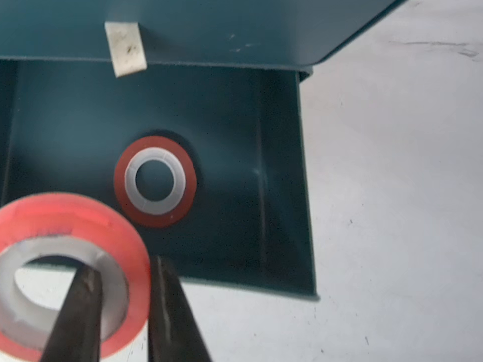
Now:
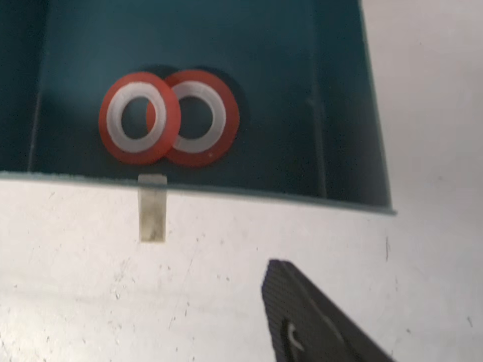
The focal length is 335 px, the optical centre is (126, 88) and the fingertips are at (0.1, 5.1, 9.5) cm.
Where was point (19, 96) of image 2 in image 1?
out of view
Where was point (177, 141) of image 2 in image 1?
[142, 203]
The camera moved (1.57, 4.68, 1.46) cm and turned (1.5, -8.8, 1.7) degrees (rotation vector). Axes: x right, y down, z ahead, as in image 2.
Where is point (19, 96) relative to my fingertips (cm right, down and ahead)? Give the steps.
In image 1: out of view, so can't triangulate
Estimated depth ~ 21.4 cm
Right of the camera = (x - centre x) * depth / focal length = (19 - 126) * 21.4 / 335 = -6.8 cm
Down from the camera = (y - centre y) * depth / focal length = (96 - 88) * 21.4 / 335 = 0.5 cm
Offset = (right, down, depth) - fingertips = (-6.8, 0.5, 21.4) - (0.1, 5.1, 9.5) = (-6.9, -4.6, 11.9) cm
Is that point where the fingertips would close? no
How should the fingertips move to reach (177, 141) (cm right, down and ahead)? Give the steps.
In image 1: (142, 203)
Lens distortion: small
With the camera's turn undone = (142, 203) rotated by (-1.5, 8.8, -1.7) degrees = (198, 214)
Shift in y = 214 - 141 = 73 px
Pixels from centre = 214 - 88 = 126 px
Depth = (focal length * move down - pixels from centre * move ahead) / shift = (335 * 4.68 - 126 * 1.46) / 73 = (1567.8 - 183.96) / 73 = 1383.84 / 73 = 19.0 cm
Right of the camera ~ 2.9 cm
Down from the camera ~ 2.8 cm
Offset = (right, down, depth) - fingertips = (2.9, 2.8, 19.0) - (0.1, 5.1, 9.5) = (2.8, -2.3, 9.5) cm
Is that point where the fingertips would close? no
